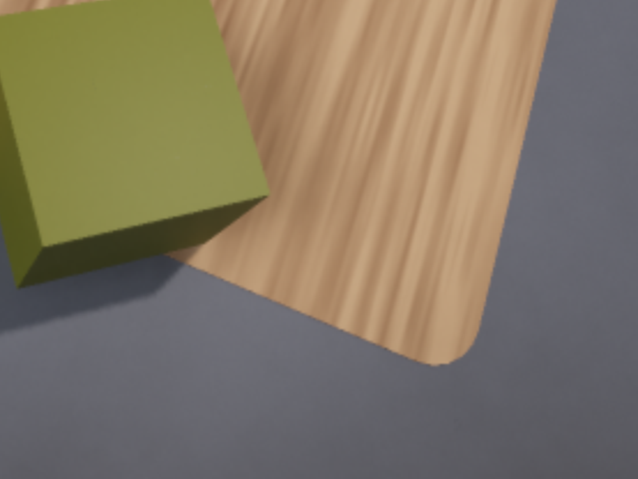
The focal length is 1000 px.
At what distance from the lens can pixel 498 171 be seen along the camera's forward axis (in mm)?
252

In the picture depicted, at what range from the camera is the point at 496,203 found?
250mm

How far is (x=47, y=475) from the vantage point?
0.642 ft

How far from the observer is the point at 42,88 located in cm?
16.8

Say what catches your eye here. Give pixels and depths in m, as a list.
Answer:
- block (111, 132): 0.171 m

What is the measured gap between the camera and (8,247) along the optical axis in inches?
7.82

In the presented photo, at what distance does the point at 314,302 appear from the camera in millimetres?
226

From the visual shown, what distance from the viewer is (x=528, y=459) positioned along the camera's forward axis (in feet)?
0.781

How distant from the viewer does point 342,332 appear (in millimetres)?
227
